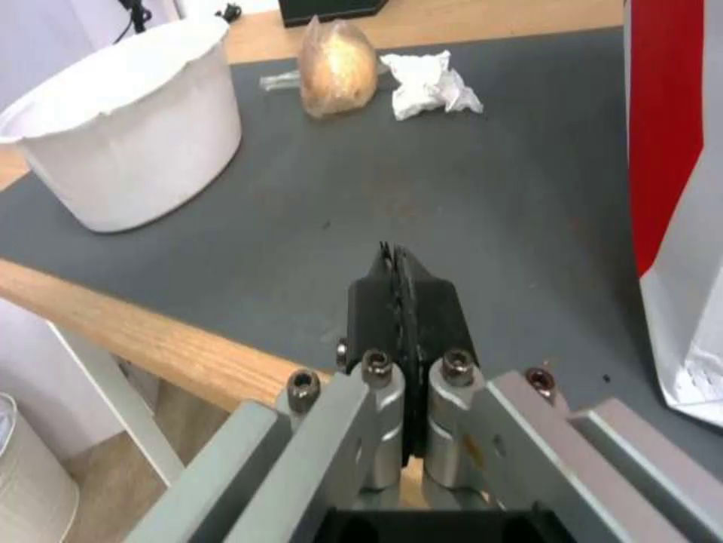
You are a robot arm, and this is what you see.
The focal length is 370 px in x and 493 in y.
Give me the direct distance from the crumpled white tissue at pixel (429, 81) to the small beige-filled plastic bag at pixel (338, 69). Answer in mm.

~105 millimetres

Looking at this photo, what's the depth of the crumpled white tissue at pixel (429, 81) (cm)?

~36.3 centimetres

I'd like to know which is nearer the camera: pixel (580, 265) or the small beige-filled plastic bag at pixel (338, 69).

pixel (580, 265)

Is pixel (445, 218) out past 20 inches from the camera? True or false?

false

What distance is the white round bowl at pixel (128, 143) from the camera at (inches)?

~12.5 inches

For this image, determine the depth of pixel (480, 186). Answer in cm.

~29.1 centimetres

